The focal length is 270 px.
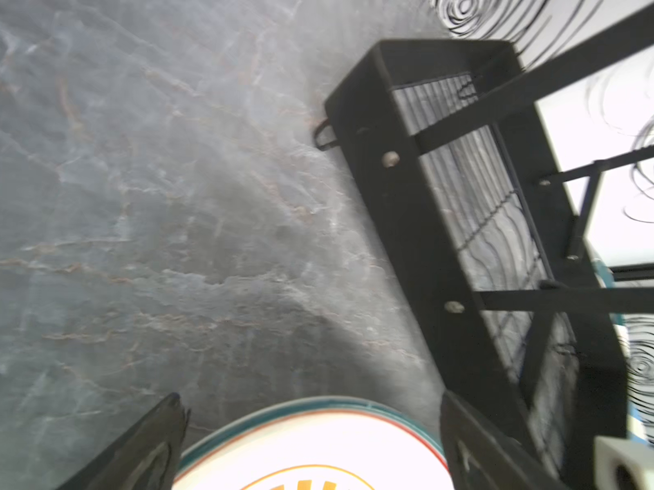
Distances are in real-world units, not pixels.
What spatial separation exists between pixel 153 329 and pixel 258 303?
0.054 m

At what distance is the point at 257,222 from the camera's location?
16.9 cm

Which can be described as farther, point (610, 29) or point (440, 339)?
point (440, 339)

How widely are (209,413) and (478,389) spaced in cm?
16.8

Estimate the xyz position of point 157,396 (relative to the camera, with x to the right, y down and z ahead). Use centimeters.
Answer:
(-7.9, 6.6, 12.3)

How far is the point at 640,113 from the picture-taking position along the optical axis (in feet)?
1.526

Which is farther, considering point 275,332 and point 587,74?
point 275,332

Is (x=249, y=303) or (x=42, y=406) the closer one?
(x=42, y=406)

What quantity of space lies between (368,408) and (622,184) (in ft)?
2.374

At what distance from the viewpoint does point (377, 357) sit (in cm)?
20.7

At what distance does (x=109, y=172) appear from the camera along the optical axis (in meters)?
0.127

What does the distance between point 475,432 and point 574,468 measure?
13.65 inches

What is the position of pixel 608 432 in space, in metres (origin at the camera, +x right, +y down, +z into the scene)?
(0.305, 0.190, 0.311)

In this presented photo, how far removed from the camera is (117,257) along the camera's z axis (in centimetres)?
12.3

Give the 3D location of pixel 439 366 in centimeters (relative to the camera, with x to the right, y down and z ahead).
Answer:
(8.1, 8.3, 20.3)

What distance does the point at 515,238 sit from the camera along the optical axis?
33.9 centimetres

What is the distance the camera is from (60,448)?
10.1 centimetres

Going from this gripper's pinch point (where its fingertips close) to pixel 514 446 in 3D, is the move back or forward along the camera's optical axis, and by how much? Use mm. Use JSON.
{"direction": "back", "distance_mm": 23}

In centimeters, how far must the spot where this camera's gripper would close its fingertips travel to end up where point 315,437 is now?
4.5

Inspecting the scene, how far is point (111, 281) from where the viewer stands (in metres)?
0.120

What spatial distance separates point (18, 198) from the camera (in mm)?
107

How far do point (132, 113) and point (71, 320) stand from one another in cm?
9.7

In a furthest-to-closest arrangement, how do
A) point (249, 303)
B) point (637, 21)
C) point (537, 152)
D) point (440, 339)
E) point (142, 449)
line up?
point (537, 152)
point (440, 339)
point (249, 303)
point (637, 21)
point (142, 449)

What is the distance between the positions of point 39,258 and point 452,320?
216 mm

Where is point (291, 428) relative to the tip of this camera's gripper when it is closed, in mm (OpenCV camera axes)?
(-10, 23, 25)

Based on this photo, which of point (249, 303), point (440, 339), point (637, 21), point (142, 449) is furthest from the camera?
point (440, 339)

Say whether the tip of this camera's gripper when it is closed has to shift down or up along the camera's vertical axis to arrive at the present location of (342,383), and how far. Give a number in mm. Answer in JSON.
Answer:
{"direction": "down", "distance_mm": 35}
